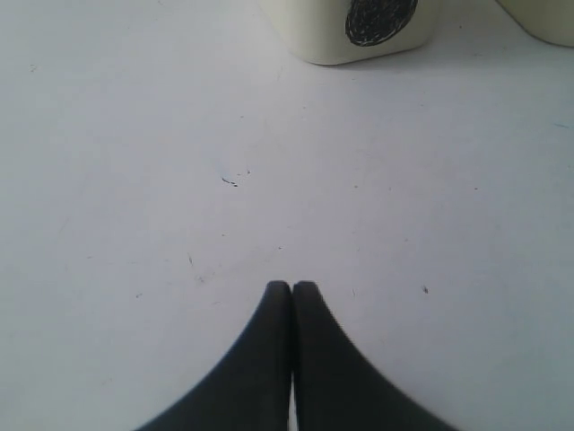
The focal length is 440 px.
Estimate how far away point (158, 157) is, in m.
0.328
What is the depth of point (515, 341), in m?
0.224
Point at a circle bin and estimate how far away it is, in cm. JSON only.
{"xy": [323, 36], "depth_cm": 37.9}
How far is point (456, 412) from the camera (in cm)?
20.0
